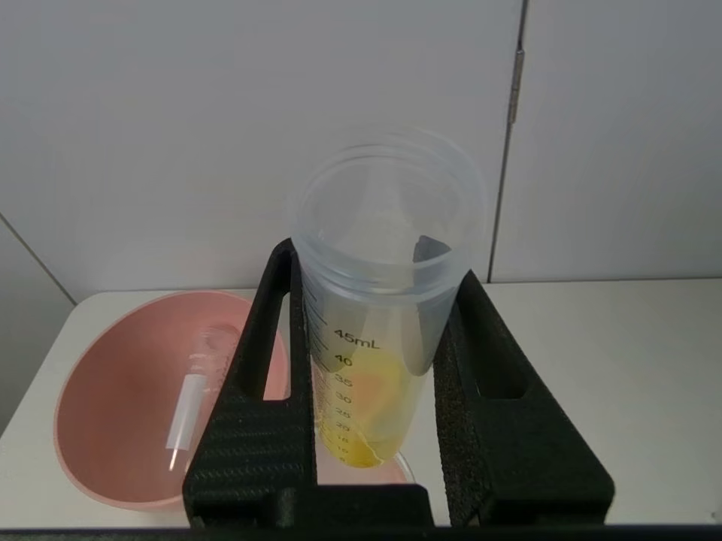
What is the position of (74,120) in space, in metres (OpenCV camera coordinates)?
(-0.194, -0.102, 0.312)

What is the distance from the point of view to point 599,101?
0.296 meters

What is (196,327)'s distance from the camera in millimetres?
360

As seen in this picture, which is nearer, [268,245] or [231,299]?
[231,299]

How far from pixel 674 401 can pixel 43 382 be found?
19.21 inches

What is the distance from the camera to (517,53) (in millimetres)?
277

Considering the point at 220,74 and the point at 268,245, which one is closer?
the point at 220,74

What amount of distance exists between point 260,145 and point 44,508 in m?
0.300

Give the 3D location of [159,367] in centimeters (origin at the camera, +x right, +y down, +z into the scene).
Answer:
(-15.3, 7.4, 35.9)

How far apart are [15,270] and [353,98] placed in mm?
366

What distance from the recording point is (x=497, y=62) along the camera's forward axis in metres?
0.280

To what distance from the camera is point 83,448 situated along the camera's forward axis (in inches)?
11.48

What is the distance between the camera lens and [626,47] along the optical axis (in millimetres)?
272

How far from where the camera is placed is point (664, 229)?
36.8cm

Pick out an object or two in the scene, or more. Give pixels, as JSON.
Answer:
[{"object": "empty clear tube", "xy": [192, 403]}]

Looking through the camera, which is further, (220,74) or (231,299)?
(231,299)

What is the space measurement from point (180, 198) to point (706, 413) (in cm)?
39.4

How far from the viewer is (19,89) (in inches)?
11.64
